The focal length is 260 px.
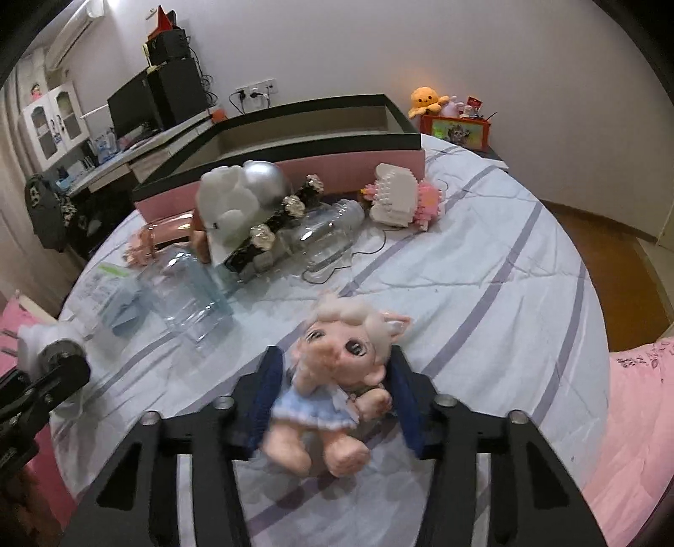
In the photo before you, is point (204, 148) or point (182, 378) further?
point (204, 148)

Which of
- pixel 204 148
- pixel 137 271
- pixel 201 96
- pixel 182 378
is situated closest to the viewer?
pixel 182 378

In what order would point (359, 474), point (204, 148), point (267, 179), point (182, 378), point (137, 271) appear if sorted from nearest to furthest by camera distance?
point (359, 474)
point (182, 378)
point (267, 179)
point (137, 271)
point (204, 148)

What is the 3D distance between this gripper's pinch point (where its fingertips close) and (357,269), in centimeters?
5.9

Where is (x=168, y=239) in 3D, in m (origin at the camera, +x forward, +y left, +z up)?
(0.165, 0.123, 0.037)

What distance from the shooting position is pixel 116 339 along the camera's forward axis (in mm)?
147

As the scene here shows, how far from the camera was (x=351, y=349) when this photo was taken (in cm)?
9.7

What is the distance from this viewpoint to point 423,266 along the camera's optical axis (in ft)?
0.502

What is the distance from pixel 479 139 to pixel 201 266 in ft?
4.253

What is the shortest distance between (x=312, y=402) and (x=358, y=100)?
39.7cm

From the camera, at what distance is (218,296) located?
0.427ft

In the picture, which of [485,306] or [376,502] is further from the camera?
[485,306]

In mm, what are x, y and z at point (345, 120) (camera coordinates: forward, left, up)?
(337, -20, 256)

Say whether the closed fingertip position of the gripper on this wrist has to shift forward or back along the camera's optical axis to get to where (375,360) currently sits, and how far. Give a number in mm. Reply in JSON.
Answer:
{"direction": "back", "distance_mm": 30}

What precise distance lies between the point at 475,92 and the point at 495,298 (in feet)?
4.629

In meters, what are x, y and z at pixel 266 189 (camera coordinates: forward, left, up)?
(0.155, 0.042, 0.064)

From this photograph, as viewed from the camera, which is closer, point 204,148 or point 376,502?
point 376,502

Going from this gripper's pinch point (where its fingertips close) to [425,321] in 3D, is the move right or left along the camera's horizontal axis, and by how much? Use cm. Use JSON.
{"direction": "right", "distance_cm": 4.7}

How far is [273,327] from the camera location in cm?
14.1

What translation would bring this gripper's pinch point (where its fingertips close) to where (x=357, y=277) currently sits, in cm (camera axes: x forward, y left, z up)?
(2.6, -1.4, 4.4)

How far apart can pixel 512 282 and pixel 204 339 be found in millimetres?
192

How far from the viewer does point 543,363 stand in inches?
3.84

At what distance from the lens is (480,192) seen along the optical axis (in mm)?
198

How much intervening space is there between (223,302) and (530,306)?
177 millimetres

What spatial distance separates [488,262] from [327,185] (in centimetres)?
13.3

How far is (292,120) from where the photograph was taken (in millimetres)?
344

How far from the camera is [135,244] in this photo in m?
0.194
